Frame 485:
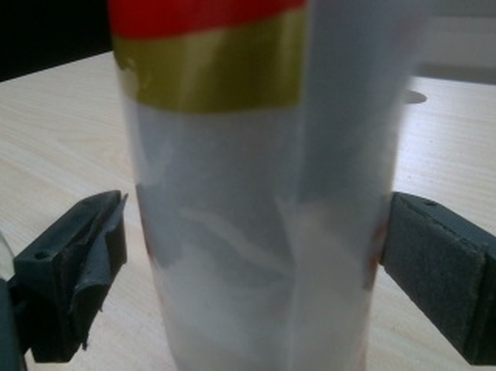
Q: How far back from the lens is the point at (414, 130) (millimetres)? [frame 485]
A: 324 mm.
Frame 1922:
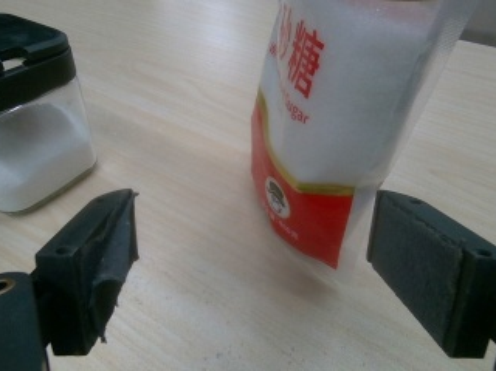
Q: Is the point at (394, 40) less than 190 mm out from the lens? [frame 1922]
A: Yes.
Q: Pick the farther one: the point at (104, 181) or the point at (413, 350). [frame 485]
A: The point at (104, 181).
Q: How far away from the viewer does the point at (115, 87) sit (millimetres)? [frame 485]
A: 457 mm.
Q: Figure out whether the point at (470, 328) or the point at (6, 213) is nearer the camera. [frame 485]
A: The point at (470, 328).
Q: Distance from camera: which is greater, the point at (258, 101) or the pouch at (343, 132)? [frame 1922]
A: The point at (258, 101).
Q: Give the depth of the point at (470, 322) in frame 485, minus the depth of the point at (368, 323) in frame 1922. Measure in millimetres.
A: -100 mm.
